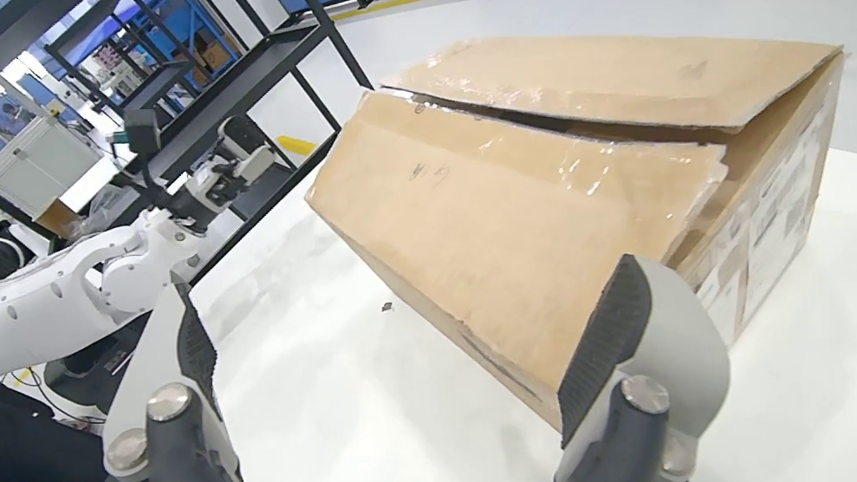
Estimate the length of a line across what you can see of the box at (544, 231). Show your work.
Physical span: about 34.5 cm
Edge pixels: (334, 228), (805, 235)
Apparent span = sqrt((805 - 334)^2 + (235 - 228)^2) = 471 px
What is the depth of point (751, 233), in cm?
21.7
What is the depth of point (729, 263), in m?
0.214
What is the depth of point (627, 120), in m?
0.204
